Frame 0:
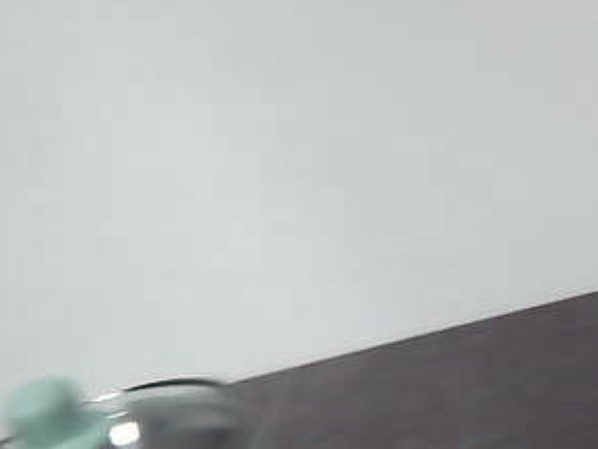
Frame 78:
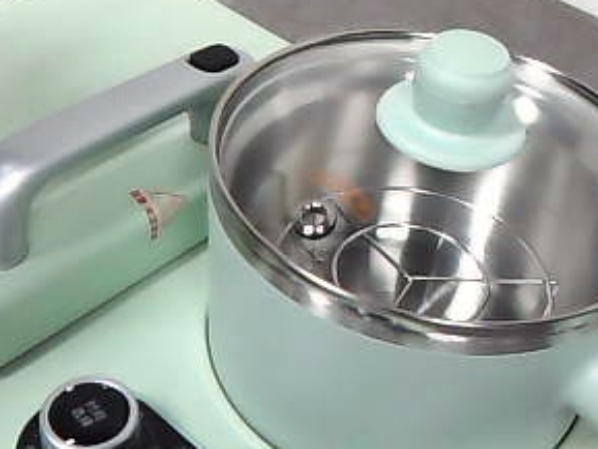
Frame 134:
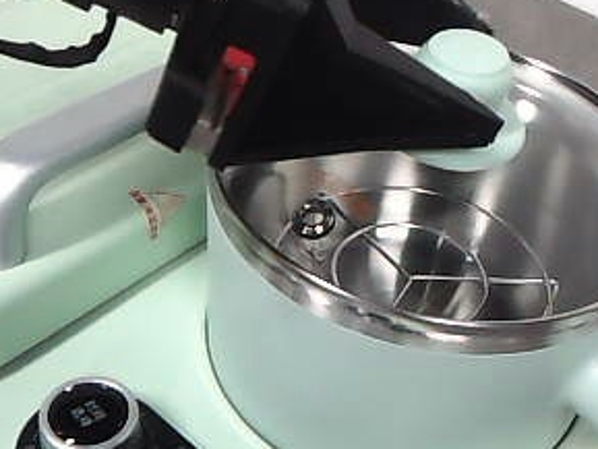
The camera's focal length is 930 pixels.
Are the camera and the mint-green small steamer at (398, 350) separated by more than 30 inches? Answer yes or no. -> no
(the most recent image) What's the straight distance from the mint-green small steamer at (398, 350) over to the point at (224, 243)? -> 3 inches
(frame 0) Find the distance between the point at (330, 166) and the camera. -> 29 inches
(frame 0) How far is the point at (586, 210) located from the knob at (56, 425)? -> 19 inches
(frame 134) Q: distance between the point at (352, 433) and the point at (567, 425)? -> 3 inches
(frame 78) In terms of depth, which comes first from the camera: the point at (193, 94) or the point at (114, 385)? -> the point at (114, 385)
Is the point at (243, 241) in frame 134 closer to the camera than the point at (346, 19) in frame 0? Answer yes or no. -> yes
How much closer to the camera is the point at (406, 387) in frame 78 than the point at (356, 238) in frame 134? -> 3 inches
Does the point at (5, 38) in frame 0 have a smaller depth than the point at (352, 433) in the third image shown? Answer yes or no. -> no
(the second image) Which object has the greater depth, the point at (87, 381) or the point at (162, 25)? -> the point at (162, 25)
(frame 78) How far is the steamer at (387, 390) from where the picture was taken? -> 11 inches
